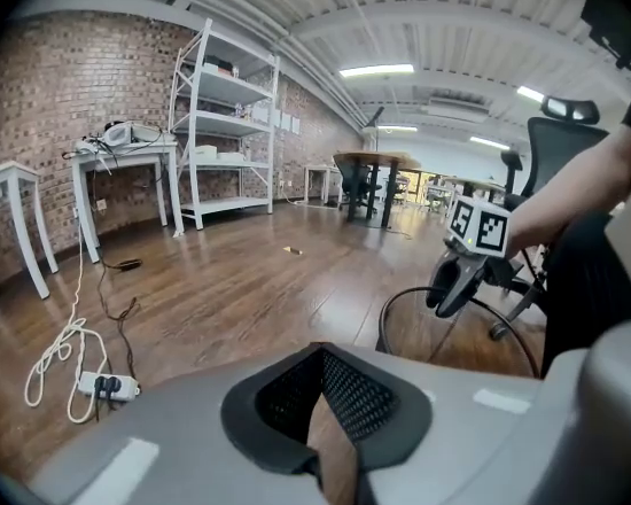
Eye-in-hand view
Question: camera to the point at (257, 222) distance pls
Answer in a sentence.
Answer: It's 1.67m away.

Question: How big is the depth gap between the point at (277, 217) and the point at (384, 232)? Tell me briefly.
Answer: Roughly 0.28m farther from the camera.

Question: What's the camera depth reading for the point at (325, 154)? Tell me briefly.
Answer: Roughly 3.93m.

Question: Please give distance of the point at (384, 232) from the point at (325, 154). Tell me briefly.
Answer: Around 3.21m, point to point.

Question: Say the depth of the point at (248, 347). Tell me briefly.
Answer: 0.43m or so.

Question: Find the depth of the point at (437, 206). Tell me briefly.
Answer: Depth: 4.84m.

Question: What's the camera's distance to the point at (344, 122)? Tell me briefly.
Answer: Estimated at 4.39m.

